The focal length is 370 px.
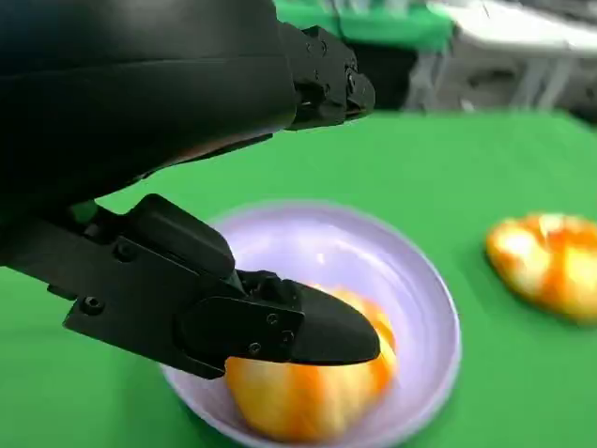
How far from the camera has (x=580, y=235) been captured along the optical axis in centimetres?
29.2

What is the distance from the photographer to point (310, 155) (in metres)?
0.452

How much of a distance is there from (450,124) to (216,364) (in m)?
0.559

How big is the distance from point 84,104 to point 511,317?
30.4 cm

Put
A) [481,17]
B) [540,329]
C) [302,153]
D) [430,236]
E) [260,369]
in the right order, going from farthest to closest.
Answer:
1. [481,17]
2. [302,153]
3. [430,236]
4. [540,329]
5. [260,369]

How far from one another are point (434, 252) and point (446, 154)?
0.206 m

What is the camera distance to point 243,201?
36.7cm

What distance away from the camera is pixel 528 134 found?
552 mm

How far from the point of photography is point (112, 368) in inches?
8.77

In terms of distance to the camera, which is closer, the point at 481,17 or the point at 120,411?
the point at 120,411

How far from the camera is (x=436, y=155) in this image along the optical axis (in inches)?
18.72

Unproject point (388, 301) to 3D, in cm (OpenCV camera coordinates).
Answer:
(6.6, 5.8, 27.2)

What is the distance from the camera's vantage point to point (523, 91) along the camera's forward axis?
39.10 inches

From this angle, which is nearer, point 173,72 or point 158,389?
point 173,72

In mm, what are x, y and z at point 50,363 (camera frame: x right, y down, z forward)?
(-150, 84, 223)

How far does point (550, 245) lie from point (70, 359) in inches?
13.84

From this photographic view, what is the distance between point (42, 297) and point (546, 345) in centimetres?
35.8

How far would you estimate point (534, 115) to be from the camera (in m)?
0.620

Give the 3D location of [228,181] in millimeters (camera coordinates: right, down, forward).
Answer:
(-74, -45, 394)

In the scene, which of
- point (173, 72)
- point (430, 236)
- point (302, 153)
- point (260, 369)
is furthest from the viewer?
point (302, 153)

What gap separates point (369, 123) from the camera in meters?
0.542

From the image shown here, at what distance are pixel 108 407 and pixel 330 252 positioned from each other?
0.186m

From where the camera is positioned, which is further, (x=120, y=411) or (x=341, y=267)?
(x=341, y=267)
